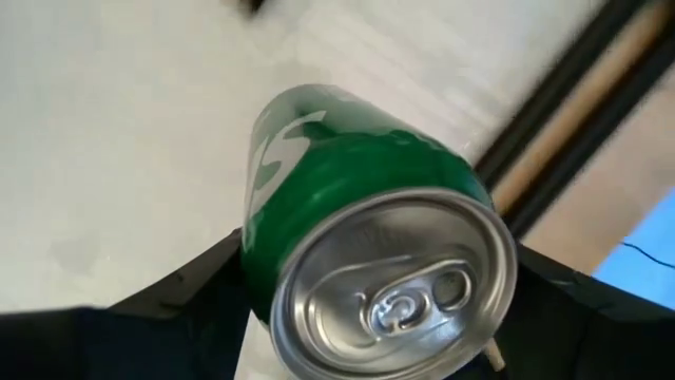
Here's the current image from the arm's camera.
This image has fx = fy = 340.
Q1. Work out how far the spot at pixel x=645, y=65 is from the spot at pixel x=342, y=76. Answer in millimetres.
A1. ~252 millimetres

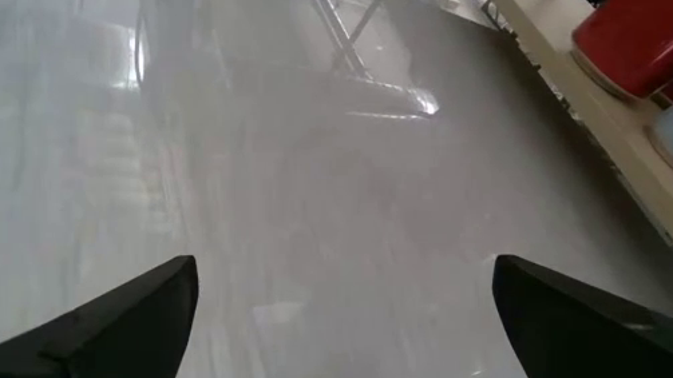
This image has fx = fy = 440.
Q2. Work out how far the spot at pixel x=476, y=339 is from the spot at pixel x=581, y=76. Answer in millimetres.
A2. ~203 millimetres

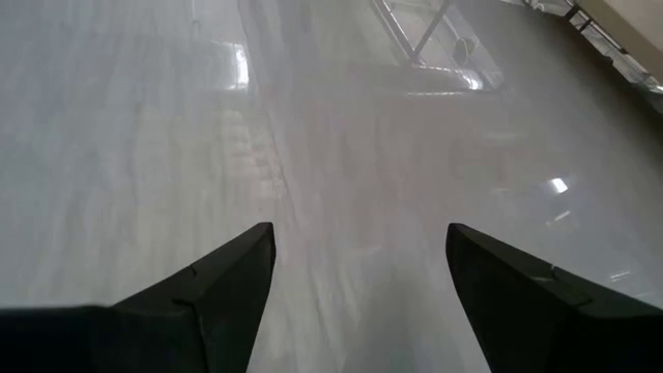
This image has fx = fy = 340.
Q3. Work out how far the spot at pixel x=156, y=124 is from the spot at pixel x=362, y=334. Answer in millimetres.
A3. ~105 millimetres

